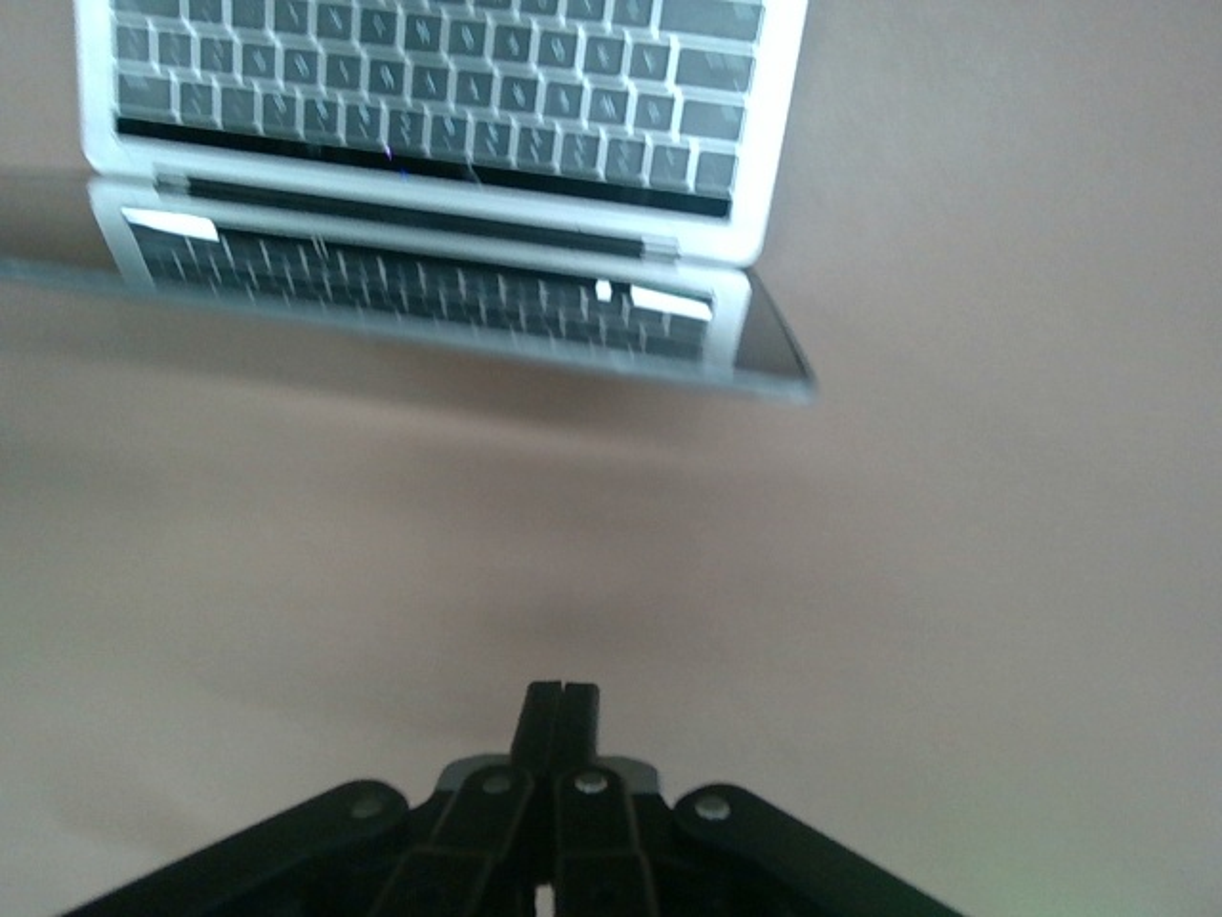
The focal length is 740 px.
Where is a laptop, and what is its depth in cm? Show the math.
Pixel: (524, 176)
Edges: (92, 190), (772, 190)
Size in the image = 772 − 92 = 680 px
Physical size ≈ 30.3 cm
Distance = focal length × physical size ÷ size in the image = 740 × 30.3 ÷ 680 = 33.0 cm
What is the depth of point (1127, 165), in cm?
29.2
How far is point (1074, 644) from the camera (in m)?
0.343
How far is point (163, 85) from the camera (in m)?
0.316
